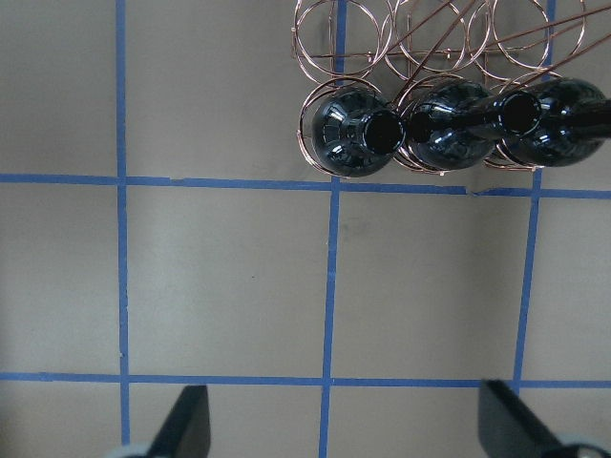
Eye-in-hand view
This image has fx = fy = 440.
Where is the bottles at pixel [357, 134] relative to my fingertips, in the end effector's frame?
Go 0.7 inches to the right, 4.2 inches up and 4.5 inches forward.
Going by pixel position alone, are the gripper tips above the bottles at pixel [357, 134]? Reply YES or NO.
NO.
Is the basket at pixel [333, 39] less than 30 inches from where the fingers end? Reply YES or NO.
YES
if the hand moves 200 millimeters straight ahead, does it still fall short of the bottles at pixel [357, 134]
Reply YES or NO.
NO
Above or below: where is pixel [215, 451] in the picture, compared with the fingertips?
In the picture, pixel [215, 451] is below the fingertips.
